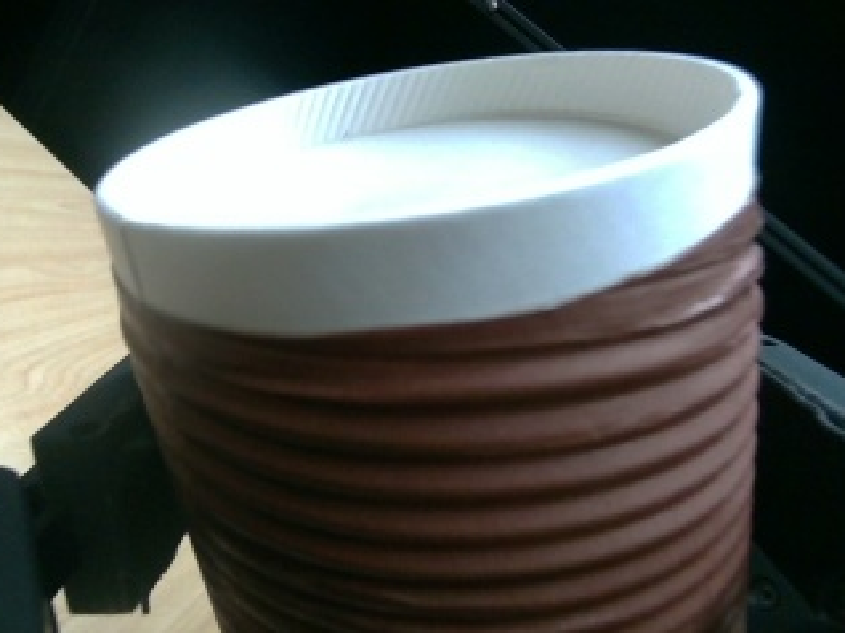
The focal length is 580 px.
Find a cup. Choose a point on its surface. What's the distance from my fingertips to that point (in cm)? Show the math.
Where the fingertips would meet: at (448, 352), depth ≈ 11.2 cm
Cup: at (437, 253), depth ≈ 4.3 cm
Ahead = object depth − fingertip depth = 4.3 − 11.2 = -6.9 cm
Right of the fingertips ≈ -0.7 cm
Down from the fingertips ≈ -1.2 cm
Straight-line distance = √(ahead² + right² + down²) = √((-6.9)² + (-0.7)² + (-1.2)²) = 7.0 cm
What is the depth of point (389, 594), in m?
0.05
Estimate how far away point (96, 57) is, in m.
0.99
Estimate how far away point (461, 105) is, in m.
0.11
